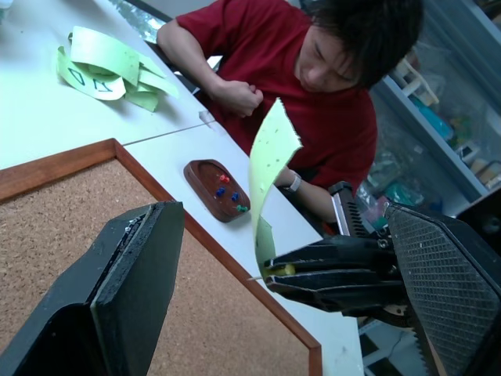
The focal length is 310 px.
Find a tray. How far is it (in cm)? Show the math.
Pixel: (204, 173)
Endpoints: (196, 161), (238, 216)
Span in pixels = sqrt((238 - 196)^2 + (216 - 161)^2) = 69 px
True span ≈ 9.2 cm
Depth = focal length * true span / span in pixels = 310 * 9.2 / 69 = 41.3 cm
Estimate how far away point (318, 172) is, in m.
0.85
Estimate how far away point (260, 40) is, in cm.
76.5
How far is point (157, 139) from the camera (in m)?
0.40
